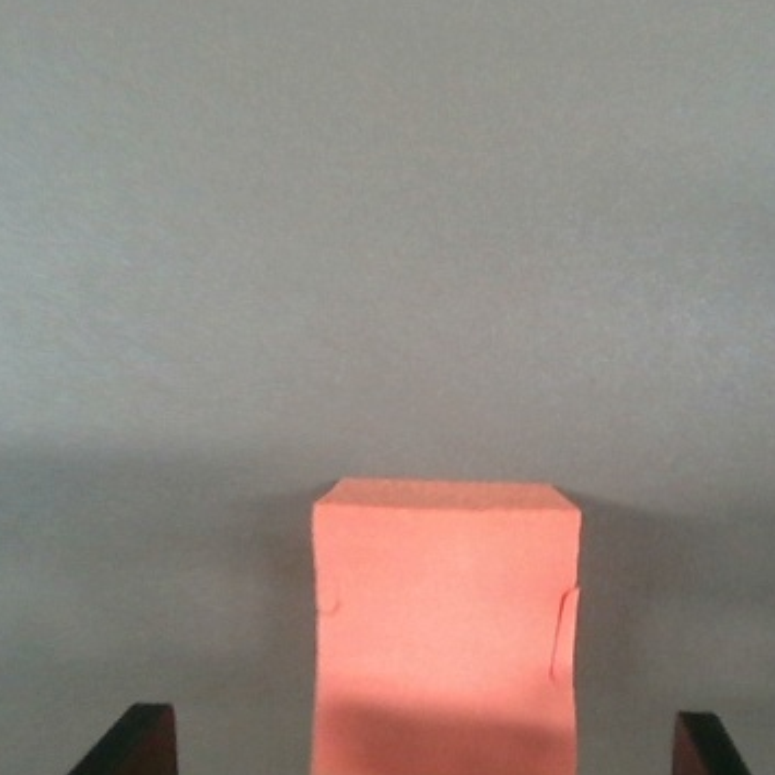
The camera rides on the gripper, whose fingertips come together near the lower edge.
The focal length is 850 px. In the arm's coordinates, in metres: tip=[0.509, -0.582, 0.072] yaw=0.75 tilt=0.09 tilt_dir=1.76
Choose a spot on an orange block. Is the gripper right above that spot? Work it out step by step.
Orange block: at (445, 632)
Spot straight below the gripper: (427, 727)
Error right in the image ≈ 0.005 m
Error up in the image ≈ 0.020 m
Image right, in the arm's axes = (cos(yaw), sin(yaw)) = (cos(0.75), sin(0.75)) = (0.732, 0.682)
Image up, in the arm's axes = (-sin(yaw), cos(yaw)) = (-0.682, 0.732)
Move = error right × image right + error up × image up = 0.005 × (0.732, 0.682) + 0.020 × (-0.682, 0.732) = (-0.010, 0.018) m
Target = tip + move = (0.509, -0.582) + (-0.010, 0.018) = (0.499, -0.564) m
Distance to move = √((-0.010)² + 0.018²) = 0.021 m
Lined up (within 0.02 m)? 0.021 ≥ 0.02, so no
